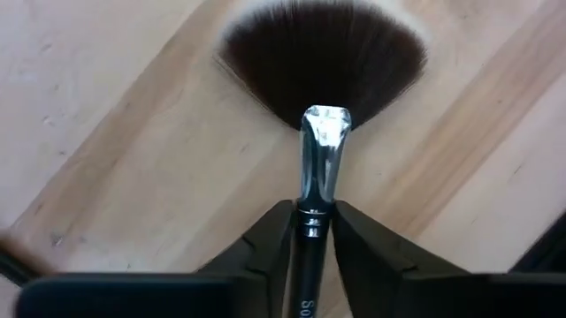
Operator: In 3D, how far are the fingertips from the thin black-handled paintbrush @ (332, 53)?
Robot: 5.7cm
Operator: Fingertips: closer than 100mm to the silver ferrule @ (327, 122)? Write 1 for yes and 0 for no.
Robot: 1
